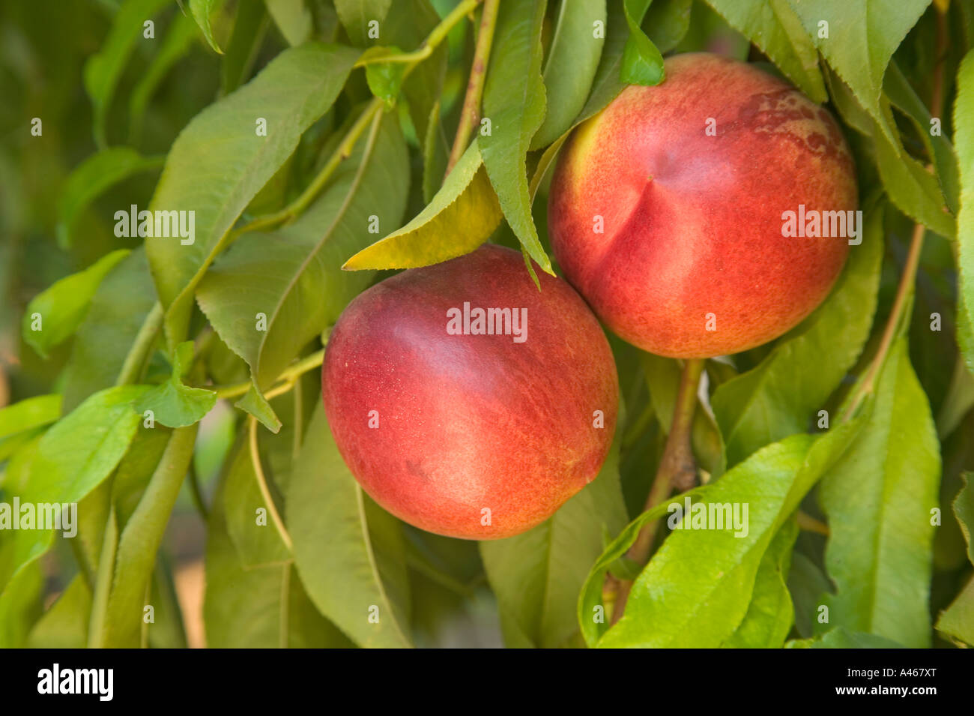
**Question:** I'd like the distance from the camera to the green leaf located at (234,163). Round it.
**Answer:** 33 centimetres

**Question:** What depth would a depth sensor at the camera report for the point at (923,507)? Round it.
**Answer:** 32 centimetres

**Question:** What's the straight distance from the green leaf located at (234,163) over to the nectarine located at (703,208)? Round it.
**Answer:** 11 centimetres

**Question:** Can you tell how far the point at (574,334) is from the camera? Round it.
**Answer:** 32 centimetres

